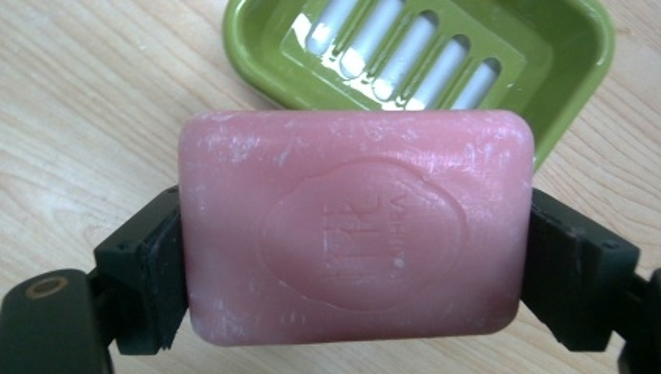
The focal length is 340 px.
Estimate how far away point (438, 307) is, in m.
0.071
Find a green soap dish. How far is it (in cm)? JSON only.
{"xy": [388, 55], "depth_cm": 15.0}
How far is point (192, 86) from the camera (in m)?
0.153
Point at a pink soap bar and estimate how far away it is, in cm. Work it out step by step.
Location: (356, 209)
Opposite edges: (184, 230), (527, 221)
Size in pixels = sqrt((527 - 184)^2 + (230 - 221)^2) = 343 px
Actual size: about 7.1 cm
Depth = focal length * actual size / size in pixels = 340 * 7.1 / 343 = 7.0 cm
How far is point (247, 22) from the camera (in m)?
0.114
